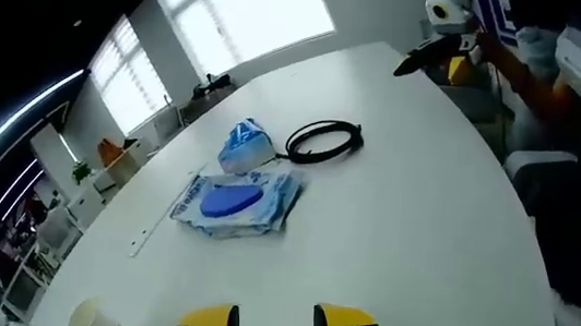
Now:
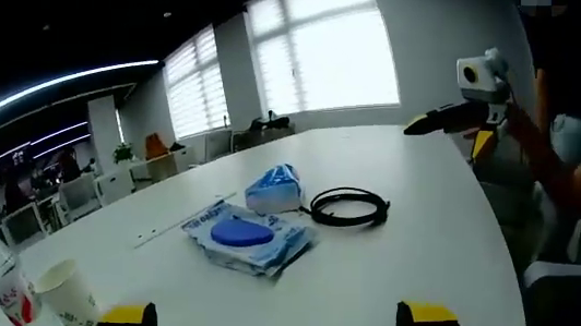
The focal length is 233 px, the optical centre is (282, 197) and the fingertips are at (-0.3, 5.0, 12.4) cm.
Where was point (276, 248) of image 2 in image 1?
[271, 201]
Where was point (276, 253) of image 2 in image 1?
[274, 206]
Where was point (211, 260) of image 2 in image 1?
[213, 236]
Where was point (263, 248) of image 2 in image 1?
[258, 205]
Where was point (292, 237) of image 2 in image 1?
[282, 185]
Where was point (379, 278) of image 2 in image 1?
[379, 198]
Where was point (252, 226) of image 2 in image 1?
[238, 188]
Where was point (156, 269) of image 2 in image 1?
[165, 268]
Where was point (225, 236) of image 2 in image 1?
[216, 208]
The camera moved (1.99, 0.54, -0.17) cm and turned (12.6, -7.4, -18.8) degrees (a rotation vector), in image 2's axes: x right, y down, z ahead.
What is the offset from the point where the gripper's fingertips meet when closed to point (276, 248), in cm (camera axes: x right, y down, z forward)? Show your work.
Match in image 1: (271, 201)
Lens distortion: small
With the camera's turn undone = (271, 201) rotated by (-12.6, 7.4, 18.8) degrees = (292, 254)
Parallax in x = 292 − 276 = 16 px
Pixels from centre = 292 − 282 = 10 px
Depth = (focal length × move right − pixels from centre × move ahead) / parallax = (233 × 1.99 − 10 × (-0.17)) / 16 = (463.67 − (-1.7)) / 16 = 465.37 / 16 = 29.1 cm
Right of the camera = (x − centre x) × depth / focal length = (276 − 282) × 29.1 / 233 = -0.7 cm
Down from the camera = (y − centre y) × depth / focal length = (248 − 197) × 29.1 / 233 = 6.4 cm
Offset = (right, down, depth) − fingertips = (-0.7, 6.4, 29.1) − (-0.3, 5.0, 12.4) = (-0.4, 1.4, 16.7) cm
Between the fingers? no
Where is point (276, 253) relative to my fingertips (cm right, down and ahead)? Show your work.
Match in image 1: (274, 206)
Lens distortion: small
With the camera's turn undone = (274, 206) rotated by (-12.6, 7.4, 18.8) degrees = (293, 260)
Parallax in x = 293 − 276 = 17 px
Pixels from centre = 293 − 282 = 11 px
Depth = (focal length × move right − pixels from centre × move ahead) / parallax = (233 × 1.99 − 11 × (-0.17)) / 17 = (463.67 − (-1.87)) / 17 = 465.54 / 17 = 27.4 cm
Right of the camera = (x − centre x) × depth / focal length = (276 − 282) × 27.4 / 233 = -0.7 cm
Down from the camera = (y − centre y) × depth / focal length = (253 − 197) × 27.4 / 233 = 6.6 cm
Offset = (right, down, depth) − fingertips = (-0.7, 6.6, 27.4) − (-0.3, 5.0, 12.4) = (-0.4, 1.6, 15.0) cm
Between the fingers? no
